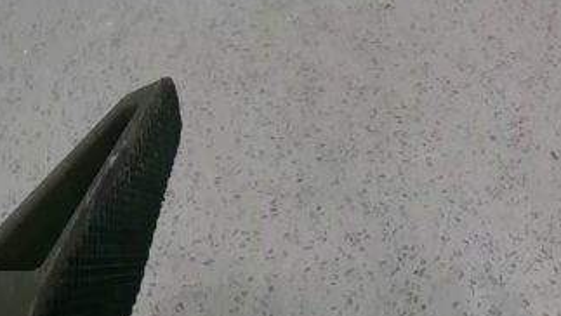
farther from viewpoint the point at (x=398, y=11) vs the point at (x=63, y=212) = point at (x=398, y=11)
